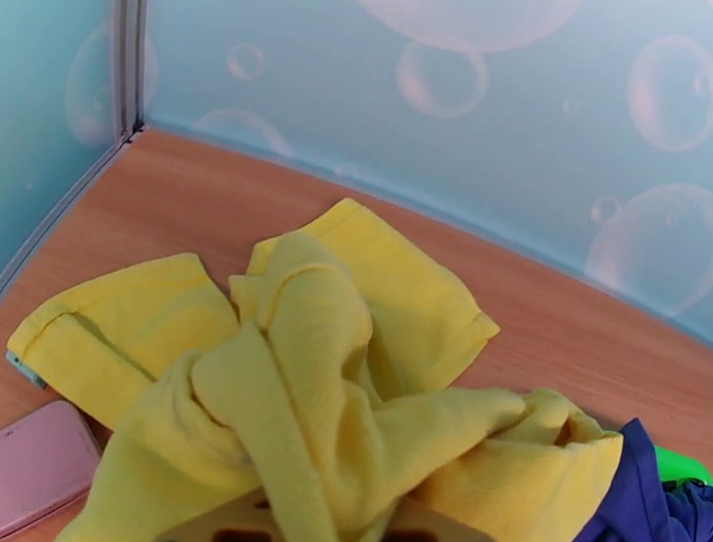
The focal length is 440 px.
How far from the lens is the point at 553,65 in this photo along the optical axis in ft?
1.337

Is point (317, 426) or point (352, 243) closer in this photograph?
point (317, 426)

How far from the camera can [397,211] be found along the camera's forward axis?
51.4 cm

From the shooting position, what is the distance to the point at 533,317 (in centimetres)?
46.0

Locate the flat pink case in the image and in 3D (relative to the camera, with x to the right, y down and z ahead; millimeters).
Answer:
[14, 474], at (-236, 141, 200)

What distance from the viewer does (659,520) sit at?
0.215 meters

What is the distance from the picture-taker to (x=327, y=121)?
0.520 m

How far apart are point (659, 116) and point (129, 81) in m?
0.682

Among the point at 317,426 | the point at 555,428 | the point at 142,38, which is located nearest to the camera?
the point at 317,426

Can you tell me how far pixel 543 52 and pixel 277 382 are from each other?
1.565 feet

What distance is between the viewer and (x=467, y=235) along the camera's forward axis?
51.7 cm

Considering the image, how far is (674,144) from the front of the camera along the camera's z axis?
42.0 centimetres

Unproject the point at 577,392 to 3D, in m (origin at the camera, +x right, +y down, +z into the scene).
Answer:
(0.239, 0.128, 0.406)

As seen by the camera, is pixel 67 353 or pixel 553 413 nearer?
pixel 553 413

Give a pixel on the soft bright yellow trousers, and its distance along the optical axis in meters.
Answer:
(335, 382), 0.074 meters

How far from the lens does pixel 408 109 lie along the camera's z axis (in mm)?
491

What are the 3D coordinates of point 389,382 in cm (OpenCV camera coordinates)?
(2.8, 9.5, 36.3)

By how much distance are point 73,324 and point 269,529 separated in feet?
1.048

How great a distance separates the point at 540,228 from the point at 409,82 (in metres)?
0.270
